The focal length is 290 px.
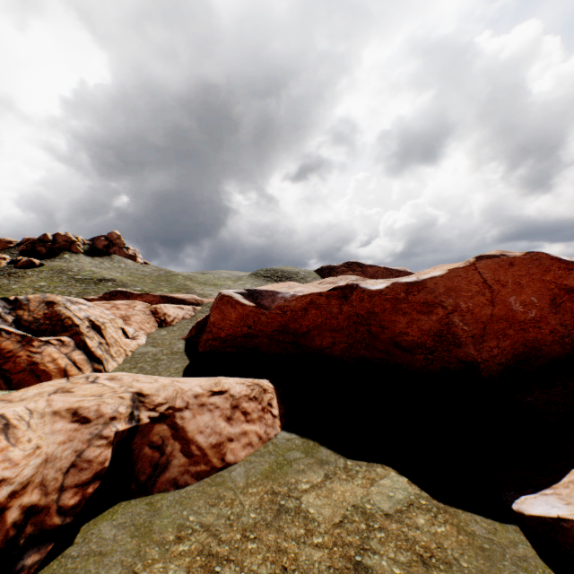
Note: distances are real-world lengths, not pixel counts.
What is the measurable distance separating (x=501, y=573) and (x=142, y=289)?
52.3 metres

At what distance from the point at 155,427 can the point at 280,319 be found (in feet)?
39.7

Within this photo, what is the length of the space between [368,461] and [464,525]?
3888 millimetres

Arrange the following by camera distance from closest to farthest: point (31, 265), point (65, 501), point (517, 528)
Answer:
1. point (65, 501)
2. point (517, 528)
3. point (31, 265)

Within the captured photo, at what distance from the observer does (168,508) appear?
1041 centimetres

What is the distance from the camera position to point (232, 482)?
11.8 m

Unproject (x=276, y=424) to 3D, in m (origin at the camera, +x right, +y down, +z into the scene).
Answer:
(-0.54, 7.27, 15.16)

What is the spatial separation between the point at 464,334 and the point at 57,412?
21.9 m

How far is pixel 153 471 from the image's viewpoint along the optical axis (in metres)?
11.4

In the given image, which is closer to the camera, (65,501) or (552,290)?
(65,501)

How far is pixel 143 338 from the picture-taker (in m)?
28.6

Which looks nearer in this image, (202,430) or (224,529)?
(224,529)

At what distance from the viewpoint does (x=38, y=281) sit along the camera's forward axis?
48.1m

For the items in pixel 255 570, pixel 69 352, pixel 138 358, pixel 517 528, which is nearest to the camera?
pixel 255 570

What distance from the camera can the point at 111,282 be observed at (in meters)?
51.0

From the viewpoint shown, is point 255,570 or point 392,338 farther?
point 392,338

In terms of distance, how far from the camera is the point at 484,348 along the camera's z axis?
19500 millimetres

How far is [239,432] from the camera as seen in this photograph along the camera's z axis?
13867 millimetres

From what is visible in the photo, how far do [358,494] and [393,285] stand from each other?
12290 millimetres

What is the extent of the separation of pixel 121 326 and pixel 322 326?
19939 mm

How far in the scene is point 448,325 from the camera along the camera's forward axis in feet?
62.1

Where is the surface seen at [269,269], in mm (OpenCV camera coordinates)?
(-4380, -4380, 71875)

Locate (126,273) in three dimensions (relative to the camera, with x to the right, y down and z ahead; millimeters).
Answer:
(-34568, -2985, 61625)
